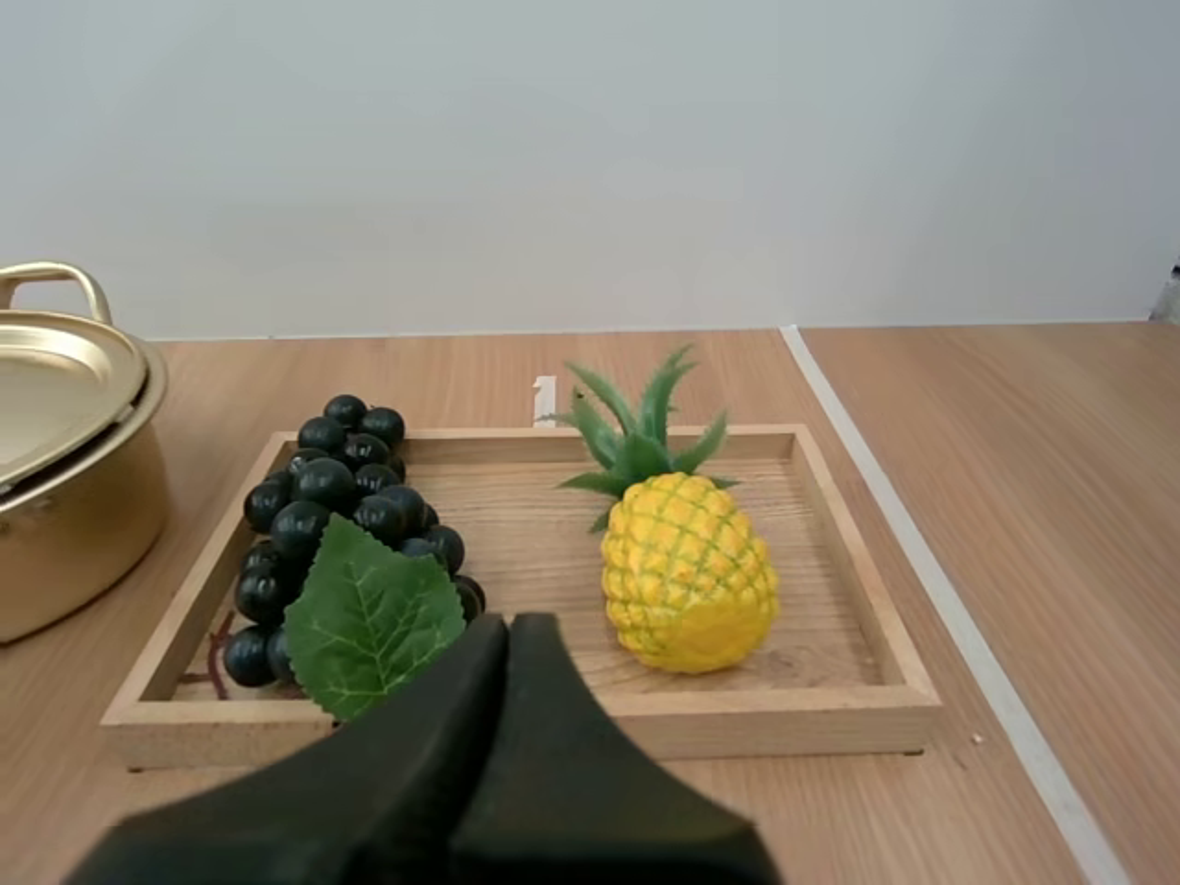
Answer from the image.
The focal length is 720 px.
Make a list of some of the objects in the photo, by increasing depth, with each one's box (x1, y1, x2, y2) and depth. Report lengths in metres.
yellow toy pineapple: [557, 347, 778, 673]; 0.215 m
wooden tray: [101, 426, 938, 769]; 0.251 m
gold metal pot: [0, 264, 168, 643]; 0.261 m

